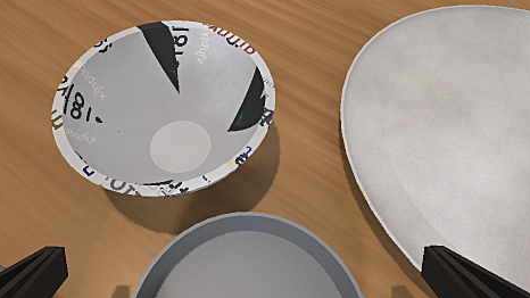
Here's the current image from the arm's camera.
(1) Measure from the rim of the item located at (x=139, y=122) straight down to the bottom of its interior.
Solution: 39 millimeters.
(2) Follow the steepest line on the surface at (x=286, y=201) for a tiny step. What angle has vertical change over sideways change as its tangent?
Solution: 0 degrees.
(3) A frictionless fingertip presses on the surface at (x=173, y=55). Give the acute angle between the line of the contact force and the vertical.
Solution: 61 degrees.
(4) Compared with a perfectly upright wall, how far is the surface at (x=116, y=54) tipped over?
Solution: 21 degrees.
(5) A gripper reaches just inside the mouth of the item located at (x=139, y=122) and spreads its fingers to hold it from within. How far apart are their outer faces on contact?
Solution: 76 millimeters.
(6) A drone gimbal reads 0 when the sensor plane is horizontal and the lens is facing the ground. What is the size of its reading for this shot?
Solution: 30 degrees.
